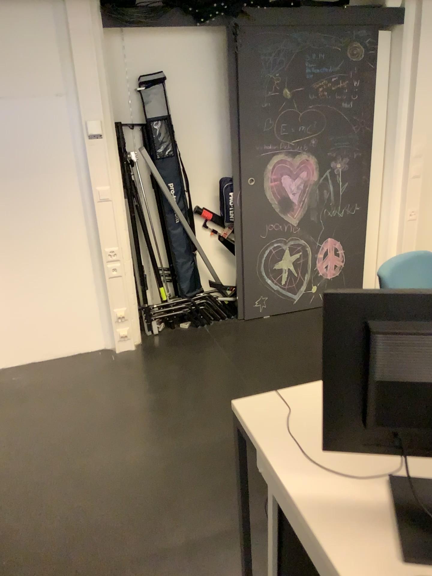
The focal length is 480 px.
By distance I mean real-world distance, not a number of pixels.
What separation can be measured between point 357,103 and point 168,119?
134 centimetres

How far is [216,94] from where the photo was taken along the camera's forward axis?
338 centimetres

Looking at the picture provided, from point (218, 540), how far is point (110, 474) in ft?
2.04

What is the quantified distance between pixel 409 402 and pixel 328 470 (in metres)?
0.34

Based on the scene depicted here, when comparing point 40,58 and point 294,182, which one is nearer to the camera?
point 40,58

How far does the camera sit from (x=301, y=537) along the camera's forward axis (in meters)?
1.01

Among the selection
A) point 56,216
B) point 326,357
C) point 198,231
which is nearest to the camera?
point 326,357

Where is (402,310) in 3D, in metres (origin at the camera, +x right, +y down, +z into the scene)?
(0.33, 0.05, 0.85)

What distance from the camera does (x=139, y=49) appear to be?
3135 millimetres

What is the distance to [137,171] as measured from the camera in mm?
3213

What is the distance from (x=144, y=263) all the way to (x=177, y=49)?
1.46 meters

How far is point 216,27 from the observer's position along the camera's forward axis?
321 centimetres

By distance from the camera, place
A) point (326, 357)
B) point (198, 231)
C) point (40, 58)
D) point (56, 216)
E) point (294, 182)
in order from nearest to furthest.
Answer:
point (326, 357) < point (40, 58) < point (56, 216) < point (294, 182) < point (198, 231)

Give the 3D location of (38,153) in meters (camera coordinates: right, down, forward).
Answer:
(-1.05, -0.76, 2.84)

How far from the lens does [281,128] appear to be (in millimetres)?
3270

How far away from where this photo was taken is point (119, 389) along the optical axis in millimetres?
2854

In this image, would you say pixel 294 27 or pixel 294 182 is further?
pixel 294 182

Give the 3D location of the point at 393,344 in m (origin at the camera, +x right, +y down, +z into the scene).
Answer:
(0.32, 0.11, 0.86)

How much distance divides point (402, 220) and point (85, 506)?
300 cm

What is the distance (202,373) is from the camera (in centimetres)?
298

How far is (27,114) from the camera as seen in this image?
276 centimetres

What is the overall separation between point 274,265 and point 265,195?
21.3 inches

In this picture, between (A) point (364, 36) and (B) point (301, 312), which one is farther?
(B) point (301, 312)
